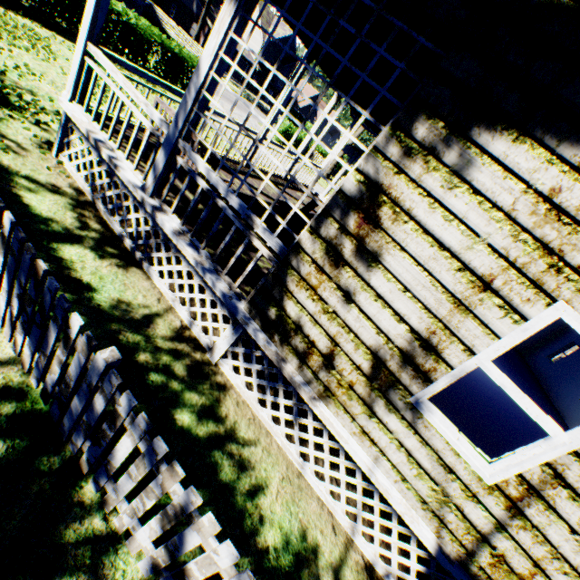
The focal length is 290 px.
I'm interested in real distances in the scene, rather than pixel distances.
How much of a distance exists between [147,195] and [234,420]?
354cm

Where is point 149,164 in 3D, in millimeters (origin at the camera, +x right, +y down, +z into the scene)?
(-2149, -1914, 4422)

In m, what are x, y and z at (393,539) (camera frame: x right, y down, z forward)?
(1.26, 3.02, 3.51)

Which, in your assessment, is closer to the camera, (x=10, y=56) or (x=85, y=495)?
(x=85, y=495)

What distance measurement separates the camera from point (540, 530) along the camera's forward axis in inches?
106

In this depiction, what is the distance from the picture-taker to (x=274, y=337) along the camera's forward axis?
3.76 m

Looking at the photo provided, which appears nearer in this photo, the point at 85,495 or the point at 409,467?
the point at 85,495

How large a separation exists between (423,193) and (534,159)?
2.65 ft

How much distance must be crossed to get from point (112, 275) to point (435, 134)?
4.50m

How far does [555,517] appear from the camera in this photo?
8.59 feet

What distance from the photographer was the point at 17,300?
8.66 ft

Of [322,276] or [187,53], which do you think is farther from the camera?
[187,53]

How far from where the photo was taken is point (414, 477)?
10.4ft

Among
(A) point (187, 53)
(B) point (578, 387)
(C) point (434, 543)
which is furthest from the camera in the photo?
(A) point (187, 53)

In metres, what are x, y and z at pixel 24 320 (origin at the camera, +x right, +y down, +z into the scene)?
(-2.43, 0.28, 2.64)

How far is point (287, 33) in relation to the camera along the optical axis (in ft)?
160

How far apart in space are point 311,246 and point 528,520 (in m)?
3.38

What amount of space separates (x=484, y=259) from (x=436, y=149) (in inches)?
42.1

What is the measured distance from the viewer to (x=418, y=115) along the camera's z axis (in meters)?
2.61

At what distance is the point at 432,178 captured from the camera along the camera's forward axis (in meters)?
2.64

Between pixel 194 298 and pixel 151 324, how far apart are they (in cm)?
104

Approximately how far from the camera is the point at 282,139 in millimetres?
3322

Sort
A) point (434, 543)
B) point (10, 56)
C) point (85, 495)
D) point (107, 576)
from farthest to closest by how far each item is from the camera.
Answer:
point (10, 56) → point (434, 543) → point (85, 495) → point (107, 576)
